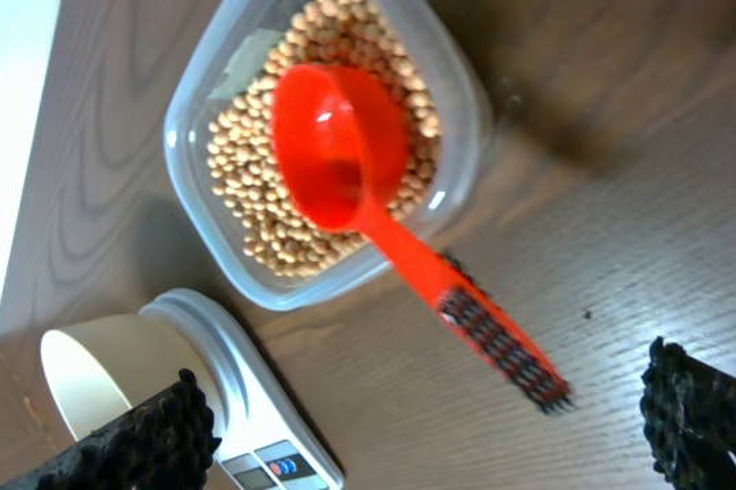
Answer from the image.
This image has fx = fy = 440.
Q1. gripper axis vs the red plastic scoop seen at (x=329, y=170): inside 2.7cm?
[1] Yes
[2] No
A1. 2

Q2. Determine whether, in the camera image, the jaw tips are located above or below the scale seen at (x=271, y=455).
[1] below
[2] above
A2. 2

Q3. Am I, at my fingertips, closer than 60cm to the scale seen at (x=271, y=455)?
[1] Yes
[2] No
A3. 1

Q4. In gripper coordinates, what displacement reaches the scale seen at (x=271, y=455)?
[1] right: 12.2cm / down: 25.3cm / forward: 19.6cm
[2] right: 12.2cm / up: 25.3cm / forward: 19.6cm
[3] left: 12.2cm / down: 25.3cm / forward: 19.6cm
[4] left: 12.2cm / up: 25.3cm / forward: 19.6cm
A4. 3

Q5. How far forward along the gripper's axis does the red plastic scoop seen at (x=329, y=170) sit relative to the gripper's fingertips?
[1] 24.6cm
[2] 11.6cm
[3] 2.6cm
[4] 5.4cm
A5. 2

